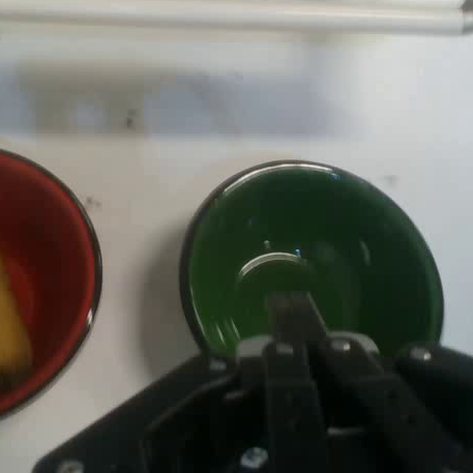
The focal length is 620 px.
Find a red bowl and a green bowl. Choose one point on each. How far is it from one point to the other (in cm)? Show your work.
Red bowl: pixel (39, 225), depth ≈ 36.4 cm
Green bowl: pixel (288, 225), depth ≈ 39.4 cm
Difference in the image plane ≈ 15.0 cm
Depth difference = 39.4 − 36.4 = 3.0 cm
Total distance = √(difference in the image plane² + depth difference²) = √(15.0² + 3.0²) = 15.3 cm
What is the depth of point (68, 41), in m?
0.444
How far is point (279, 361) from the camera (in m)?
0.127
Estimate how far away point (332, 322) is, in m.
0.388
